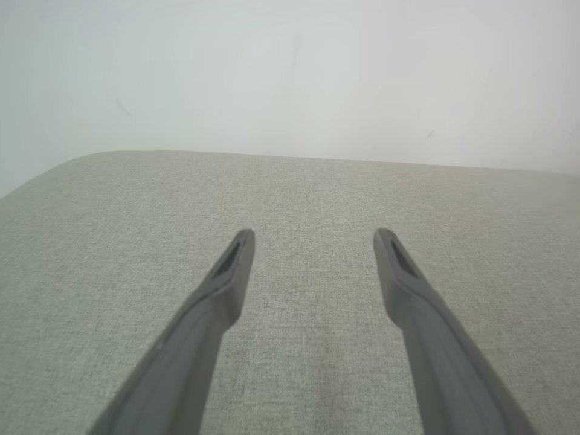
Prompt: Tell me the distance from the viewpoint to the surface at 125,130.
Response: 59.1cm

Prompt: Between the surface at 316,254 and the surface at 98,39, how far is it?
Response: 55.8cm

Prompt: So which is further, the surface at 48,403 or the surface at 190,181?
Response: the surface at 190,181

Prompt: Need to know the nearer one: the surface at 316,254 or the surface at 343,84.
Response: the surface at 316,254

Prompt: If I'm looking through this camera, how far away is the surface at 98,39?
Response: 51.6cm

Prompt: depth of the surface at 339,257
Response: 23.2cm

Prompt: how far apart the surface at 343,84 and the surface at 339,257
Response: 41.2cm

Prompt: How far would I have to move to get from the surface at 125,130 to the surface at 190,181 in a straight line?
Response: 34.5cm

